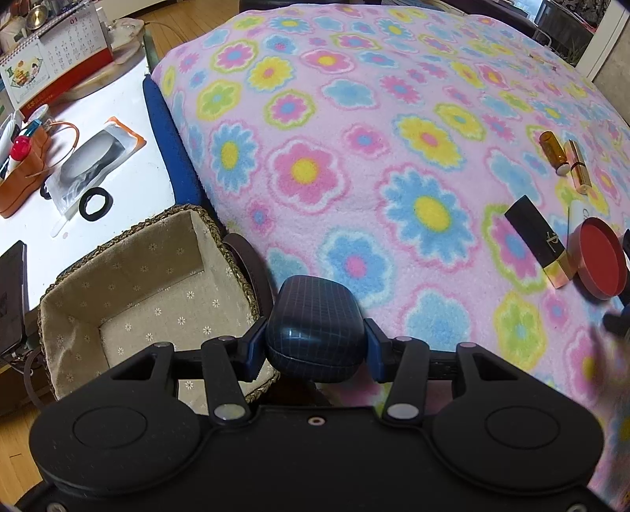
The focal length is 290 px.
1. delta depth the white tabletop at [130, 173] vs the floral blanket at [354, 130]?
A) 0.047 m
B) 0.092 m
B)
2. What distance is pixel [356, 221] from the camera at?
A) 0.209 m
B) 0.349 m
A)
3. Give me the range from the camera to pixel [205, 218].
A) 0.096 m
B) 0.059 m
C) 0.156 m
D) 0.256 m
D)
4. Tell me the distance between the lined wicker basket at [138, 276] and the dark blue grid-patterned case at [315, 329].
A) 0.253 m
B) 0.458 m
A)
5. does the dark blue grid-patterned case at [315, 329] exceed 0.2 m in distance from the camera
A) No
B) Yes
A)
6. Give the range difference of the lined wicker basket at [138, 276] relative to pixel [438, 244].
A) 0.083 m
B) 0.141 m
A)
